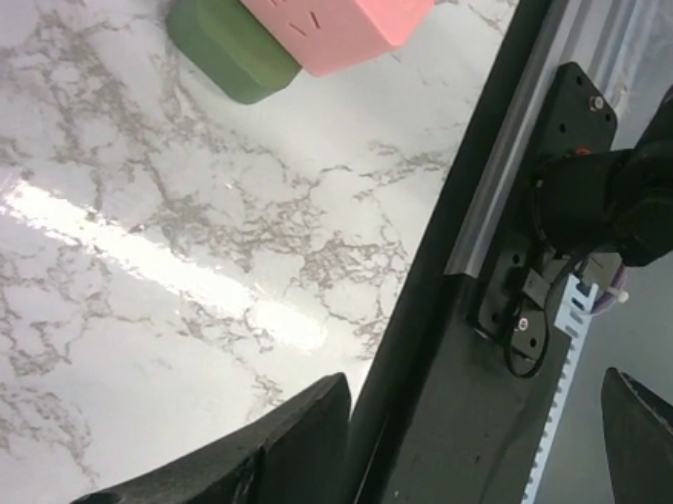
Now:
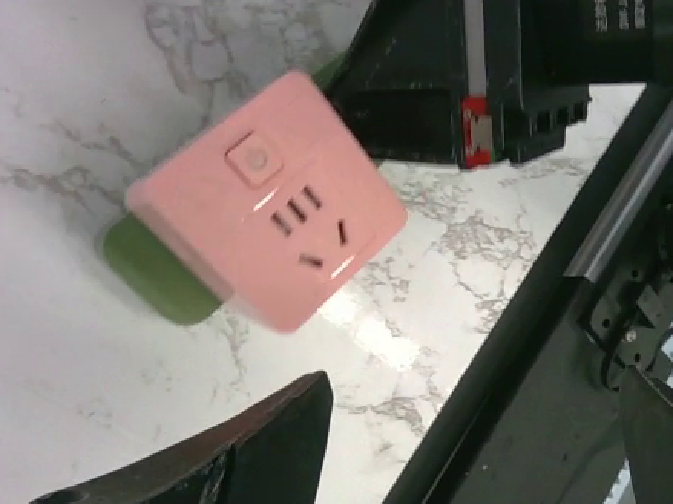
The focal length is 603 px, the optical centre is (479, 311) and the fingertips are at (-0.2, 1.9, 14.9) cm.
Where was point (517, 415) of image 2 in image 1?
[421, 432]
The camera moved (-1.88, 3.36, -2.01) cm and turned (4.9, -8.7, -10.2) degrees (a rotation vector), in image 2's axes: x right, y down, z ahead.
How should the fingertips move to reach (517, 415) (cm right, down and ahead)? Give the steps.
Same point in image 1: (421, 432)
Lens distortion: small
Without the rotation = (421, 432) rotated by (-4.9, 8.7, 10.2) degrees = (487, 481)
Disparity in y = 481 - 415 = 66 px
Pixels from centre = 481 - 311 = 170 px
Depth = (focal length * move down - pixels from centre * move ahead) / disparity = (603 * 3.36 - 170 * (-2.01)) / 66 = (2026.08 - (-341.7)) / 66 = 2367.78 / 66 = 35.9 cm
Right of the camera = (x - centre x) * depth / focal length = (517 - 479) * 35.9 / 603 = 2.3 cm
Down from the camera = (y - centre y) * depth / focal length = (415 - 311) * 35.9 / 603 = 6.2 cm
From the fingertips = (right, down, depth) - fingertips = (2.3, 6.2, 35.9) - (-0.2, 1.9, 14.9) = (2.5, 4.3, 21.0) cm
If I closed now, would that point be between the fingertips? no
